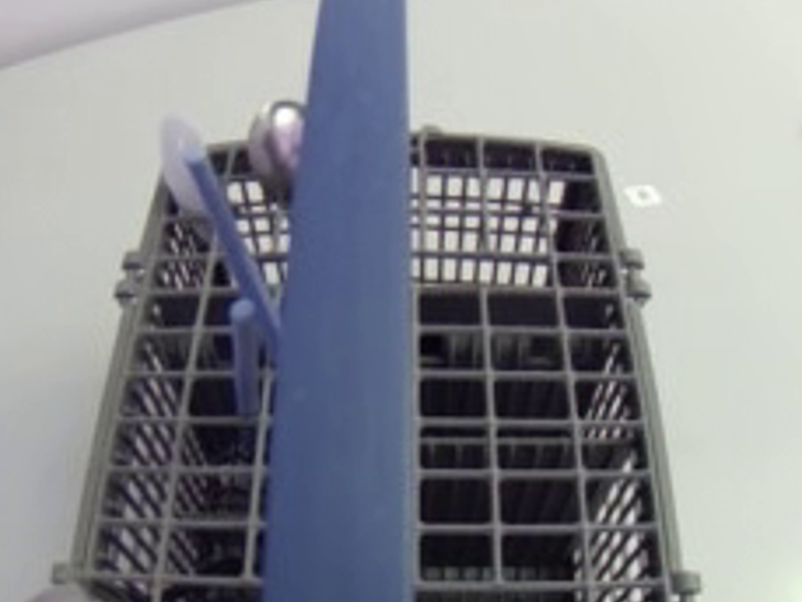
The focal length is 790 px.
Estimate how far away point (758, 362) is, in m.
0.344
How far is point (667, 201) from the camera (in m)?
0.396
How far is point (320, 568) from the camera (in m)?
0.096
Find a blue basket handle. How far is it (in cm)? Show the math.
Location: (355, 267)
Edges: (274, 393), (411, 393)
Apparent size = 411 − 274 = 137 px
Actual size ≈ 1.8 cm
Depth = focal length × actual size / apparent size = 790 × 1.8 / 137 = 10.4 cm
